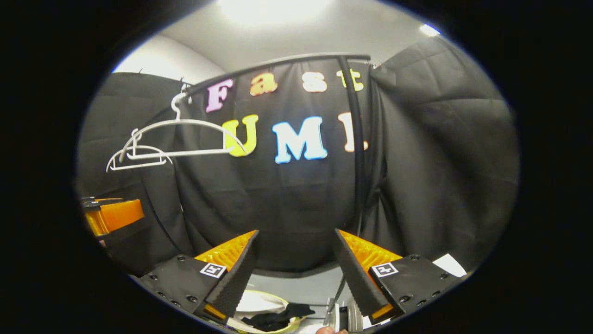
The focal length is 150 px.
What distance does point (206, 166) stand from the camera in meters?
0.954

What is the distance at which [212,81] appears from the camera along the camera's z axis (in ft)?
3.271

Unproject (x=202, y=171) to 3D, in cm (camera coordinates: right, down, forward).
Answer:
(-73.8, 1.7, 95.5)

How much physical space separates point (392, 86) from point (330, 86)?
0.462 metres

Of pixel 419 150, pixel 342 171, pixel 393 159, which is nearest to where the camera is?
pixel 419 150

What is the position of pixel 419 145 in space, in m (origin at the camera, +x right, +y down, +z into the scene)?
(0.591, -0.133, 0.530)

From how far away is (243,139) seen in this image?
0.950 metres

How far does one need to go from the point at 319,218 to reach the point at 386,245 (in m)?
0.506

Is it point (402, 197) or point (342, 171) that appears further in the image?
point (342, 171)

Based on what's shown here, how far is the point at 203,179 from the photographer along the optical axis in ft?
3.131

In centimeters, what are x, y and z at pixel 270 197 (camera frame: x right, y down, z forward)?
(-17.5, 19.8, 90.9)

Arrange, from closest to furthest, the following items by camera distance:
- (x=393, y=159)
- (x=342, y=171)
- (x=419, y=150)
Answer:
(x=419, y=150), (x=393, y=159), (x=342, y=171)

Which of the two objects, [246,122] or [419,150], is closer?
[419,150]

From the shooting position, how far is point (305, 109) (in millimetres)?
915

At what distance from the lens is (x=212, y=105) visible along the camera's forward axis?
0.998 meters

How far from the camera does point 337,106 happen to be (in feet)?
2.931

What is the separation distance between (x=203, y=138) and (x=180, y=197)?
2.067ft

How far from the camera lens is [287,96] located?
932 mm

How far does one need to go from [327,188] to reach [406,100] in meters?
0.770

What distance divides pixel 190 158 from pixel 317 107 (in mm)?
1074

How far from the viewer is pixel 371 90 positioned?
2.807 feet

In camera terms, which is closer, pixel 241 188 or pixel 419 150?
pixel 419 150

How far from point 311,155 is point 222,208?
2.488 feet
